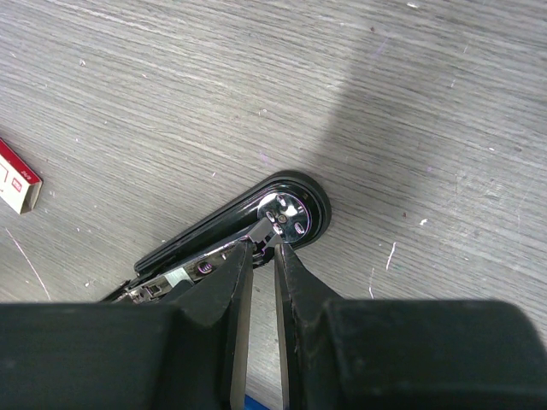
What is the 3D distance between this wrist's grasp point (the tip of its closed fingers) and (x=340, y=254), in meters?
0.053

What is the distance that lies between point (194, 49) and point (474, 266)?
0.172 metres

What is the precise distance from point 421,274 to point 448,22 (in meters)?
0.113

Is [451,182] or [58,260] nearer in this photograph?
[451,182]

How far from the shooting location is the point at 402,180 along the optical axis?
15.4cm

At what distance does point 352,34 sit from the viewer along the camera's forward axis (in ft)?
0.452

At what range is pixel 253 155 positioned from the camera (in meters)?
0.178

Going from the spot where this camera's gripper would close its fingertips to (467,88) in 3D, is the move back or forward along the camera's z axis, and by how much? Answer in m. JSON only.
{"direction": "back", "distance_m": 0.019}

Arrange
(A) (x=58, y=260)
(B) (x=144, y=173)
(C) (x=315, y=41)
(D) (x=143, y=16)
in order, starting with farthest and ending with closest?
(A) (x=58, y=260) > (B) (x=144, y=173) > (D) (x=143, y=16) > (C) (x=315, y=41)

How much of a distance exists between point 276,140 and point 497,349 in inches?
5.82

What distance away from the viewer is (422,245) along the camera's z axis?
163 mm

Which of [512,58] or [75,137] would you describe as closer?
[512,58]

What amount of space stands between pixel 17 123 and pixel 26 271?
15.9 cm

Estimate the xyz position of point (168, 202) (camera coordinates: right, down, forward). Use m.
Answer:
(-0.064, -0.004, 0.216)

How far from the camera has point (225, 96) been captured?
0.171 metres

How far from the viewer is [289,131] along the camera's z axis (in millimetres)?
165

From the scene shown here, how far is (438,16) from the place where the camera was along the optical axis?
12.5 cm

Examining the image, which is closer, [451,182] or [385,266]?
[451,182]

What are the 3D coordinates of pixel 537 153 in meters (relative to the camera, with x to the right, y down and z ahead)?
(0.105, -0.022, 0.130)

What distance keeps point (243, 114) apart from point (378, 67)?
0.222 ft

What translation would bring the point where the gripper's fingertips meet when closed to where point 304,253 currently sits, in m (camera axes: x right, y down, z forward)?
(0.023, 0.007, 0.042)

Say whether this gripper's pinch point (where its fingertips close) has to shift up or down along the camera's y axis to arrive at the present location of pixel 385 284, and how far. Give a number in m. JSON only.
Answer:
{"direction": "down", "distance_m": 0.023}

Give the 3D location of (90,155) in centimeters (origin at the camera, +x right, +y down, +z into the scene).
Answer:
(-12.2, -3.6, 22.7)

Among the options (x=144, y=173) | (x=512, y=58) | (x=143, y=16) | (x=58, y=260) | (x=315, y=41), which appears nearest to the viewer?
(x=512, y=58)

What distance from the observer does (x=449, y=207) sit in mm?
151

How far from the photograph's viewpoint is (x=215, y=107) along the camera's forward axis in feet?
0.576

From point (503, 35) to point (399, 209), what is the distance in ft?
0.256
